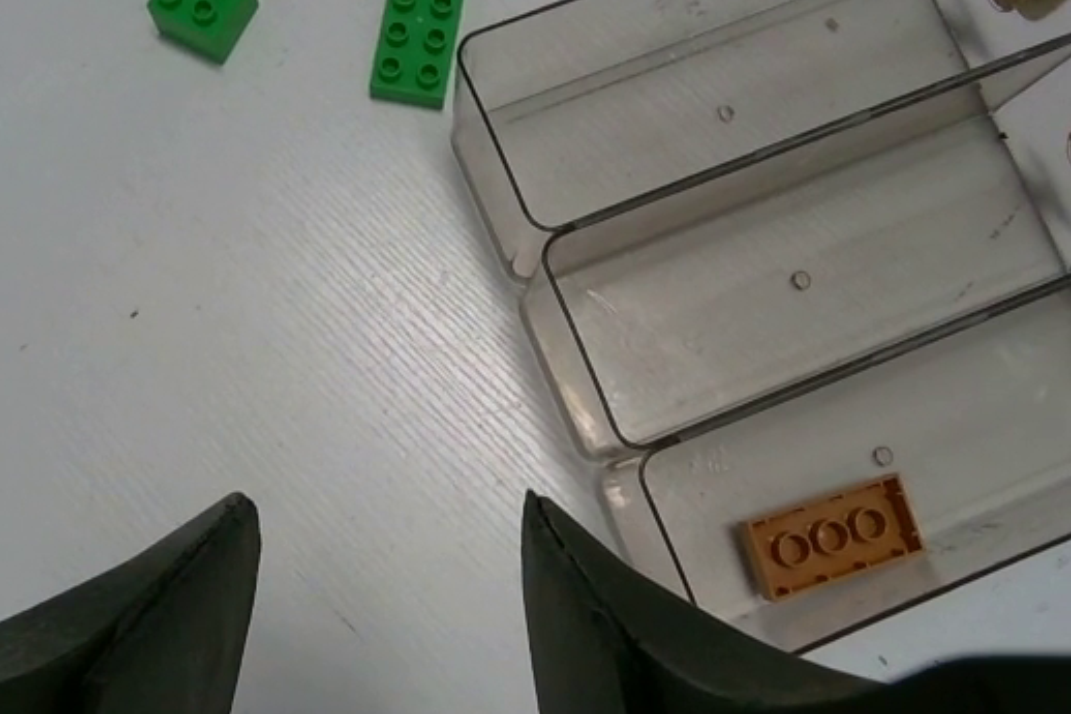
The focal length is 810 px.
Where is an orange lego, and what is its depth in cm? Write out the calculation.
Location: (857, 530)
Edges: (751, 564), (910, 511)
Apparent size = √((910 - 751)² + (564 - 511)²) = 168 px
Real size ≈ 6.7 cm
Distance from the camera = focal length · real size / apparent size = 810 · 6.7 / 168 = 32.3 cm
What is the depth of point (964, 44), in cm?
34.6
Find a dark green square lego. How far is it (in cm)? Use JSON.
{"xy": [203, 3], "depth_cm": 32.3}
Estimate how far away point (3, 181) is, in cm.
33.4
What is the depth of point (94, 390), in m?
0.324
